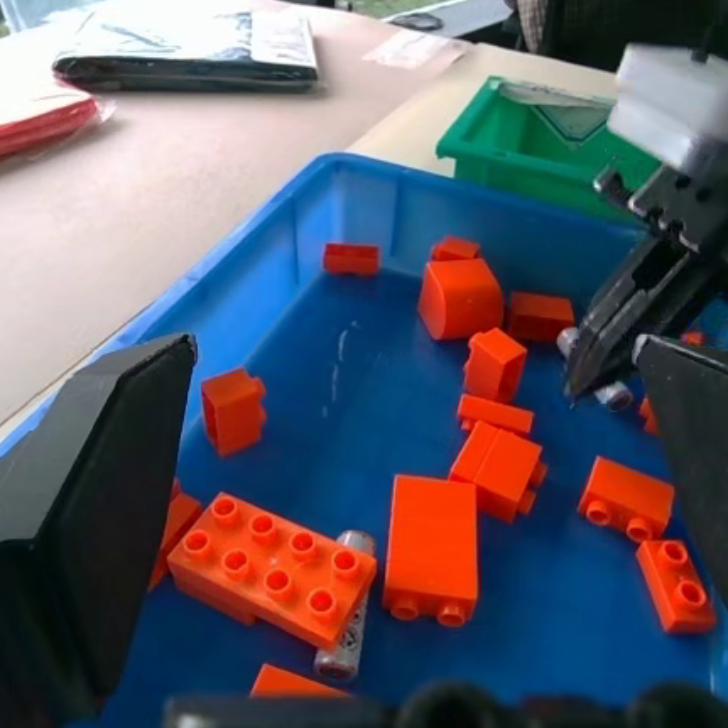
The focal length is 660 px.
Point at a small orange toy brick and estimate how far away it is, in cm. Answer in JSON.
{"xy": [676, 592], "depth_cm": 20.5}
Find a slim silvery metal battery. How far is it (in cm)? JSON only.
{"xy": [338, 664], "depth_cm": 18.4}
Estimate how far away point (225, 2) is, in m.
0.72
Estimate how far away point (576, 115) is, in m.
0.40
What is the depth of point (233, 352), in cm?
27.8
